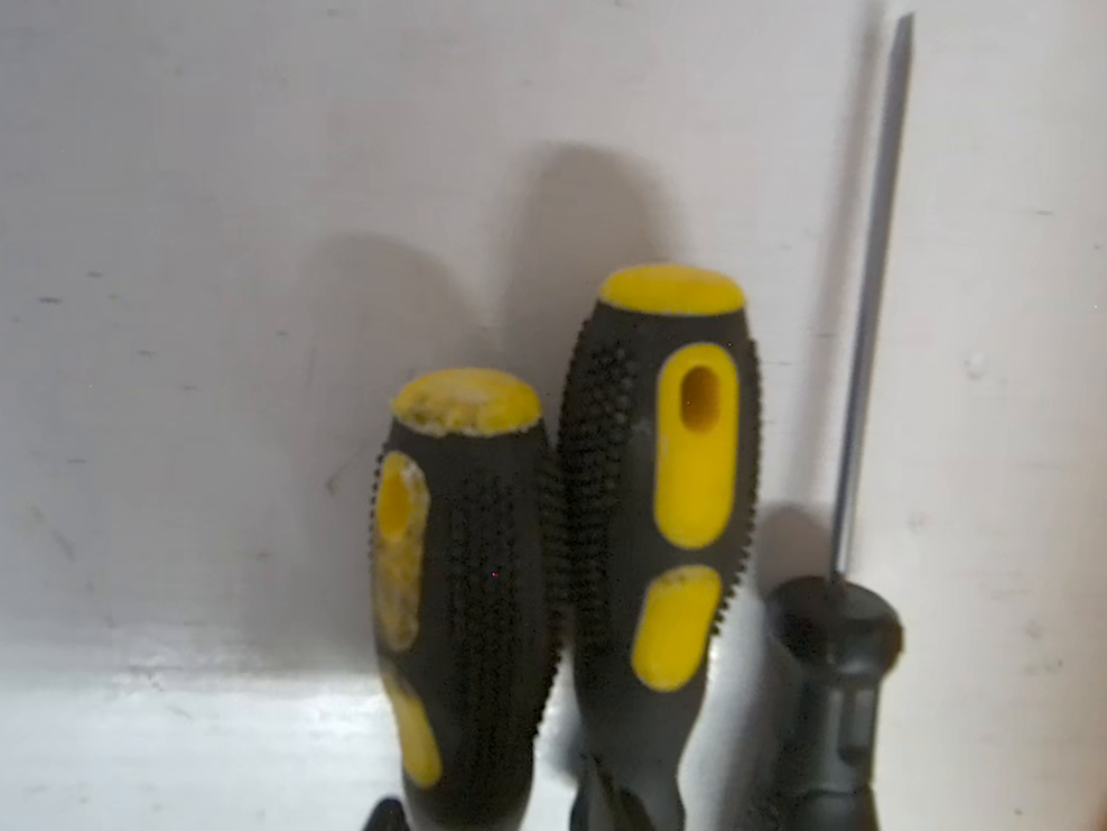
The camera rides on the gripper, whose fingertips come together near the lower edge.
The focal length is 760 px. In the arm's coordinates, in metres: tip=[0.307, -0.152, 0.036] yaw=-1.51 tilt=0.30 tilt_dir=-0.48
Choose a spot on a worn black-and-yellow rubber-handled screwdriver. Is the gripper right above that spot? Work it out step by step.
Worn black-and-yellow rubber-handled screwdriver: pixel (462, 626)
Going straight down, the gripper lands at: (499, 811)
Error right in the picture ≈ -0.004 m
Error up in the picture ≈ 0.026 m
Picture right, in the arm's axes = (cos(yaw), sin(yaw)) = (cos(-1.51), sin(-1.51)) = (0.061, -0.998)
Picture up, in the arm's axes = (-sin(yaw), cos(yaw)) = (0.998, 0.061)
Move = error right · picture right + error up · picture up = -0.004 · (0.061, -0.998) + 0.026 · (0.998, 0.061) = (0.026, 0.006) m
New position = tip + move = (0.307, -0.152) + (0.026, 0.006) = (0.333, -0.146) m
Length of the move = √(0.026² + 0.006²) = 0.027 m
Lined up (within 0.02 m)? 0.027 ≥ 0.02, so no
